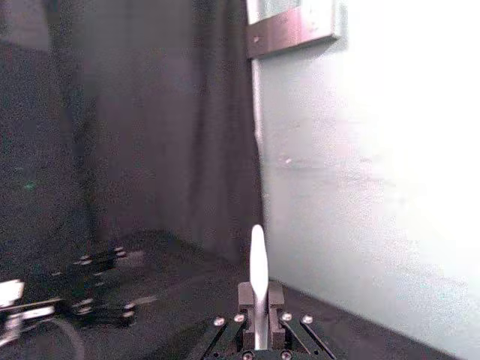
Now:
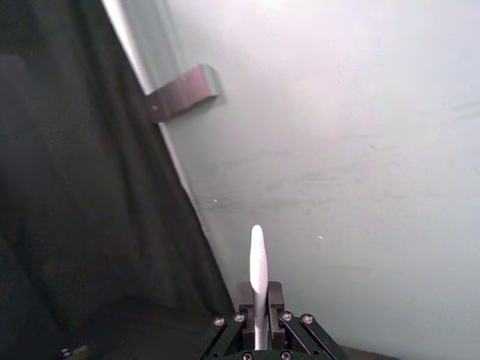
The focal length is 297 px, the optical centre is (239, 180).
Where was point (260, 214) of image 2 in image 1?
[337, 185]
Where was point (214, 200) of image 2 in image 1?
[287, 160]
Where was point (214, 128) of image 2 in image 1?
[317, 77]
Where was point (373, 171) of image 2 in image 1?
out of view
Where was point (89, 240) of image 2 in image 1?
[147, 159]
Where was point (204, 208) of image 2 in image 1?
[271, 166]
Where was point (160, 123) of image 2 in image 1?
[254, 60]
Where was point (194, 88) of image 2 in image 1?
[313, 24]
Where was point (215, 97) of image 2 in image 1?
[335, 40]
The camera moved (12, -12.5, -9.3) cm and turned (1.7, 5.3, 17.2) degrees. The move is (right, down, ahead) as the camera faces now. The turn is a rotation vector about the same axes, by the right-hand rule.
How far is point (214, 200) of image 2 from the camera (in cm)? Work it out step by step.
Same point in image 1: (287, 160)
Lens distortion: small
Corrected for the turn = (287, 160) rotated by (-1.7, -5.3, -17.2) degrees = (253, 160)
Shift in y = 160 - 200 = -40 px
Pixels from centre = 160 - 180 = -20 px
Depth = (focal length * move down - pixels from centre * move ahead) / shift = (297 * (-12.5) - (-20) * (-9.3)) / (-40) = (-3712.5 - 186) / (-40) = -3898.5 / (-40) = 97.5 cm
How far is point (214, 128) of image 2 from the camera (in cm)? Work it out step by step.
Same point in image 1: (317, 77)
Lens distortion: small
Corrected for the turn = (317, 77) rotated by (-1.7, -5.3, -17.2) degrees = (256, 74)
Shift in y = 74 - 128 = -54 px
Pixels from centre = 74 - 180 = -106 px
Depth = (focal length * move down - pixels from centre * move ahead) / shift = (297 * (-12.5) - (-106) * (-9.3)) / (-54) = (-3712.5 - 985.8) / (-54) = -4698.3 / (-54) = 87.0 cm
